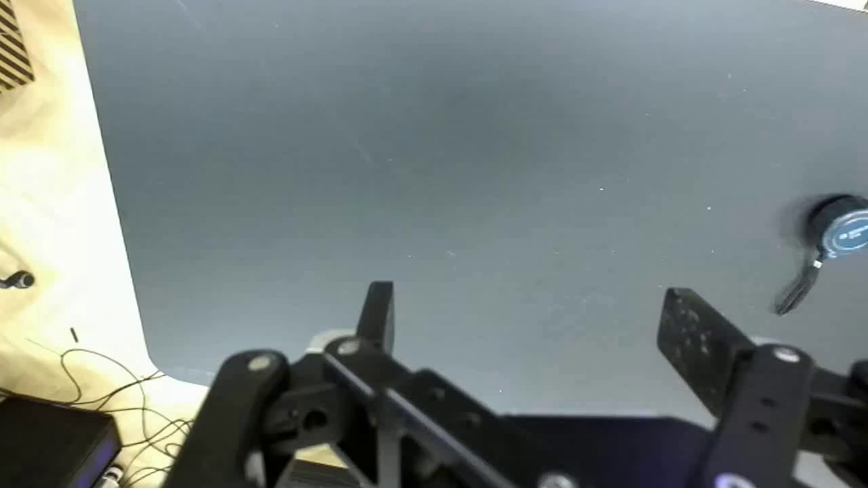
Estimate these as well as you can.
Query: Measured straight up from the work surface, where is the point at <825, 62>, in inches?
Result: 0.0 inches.
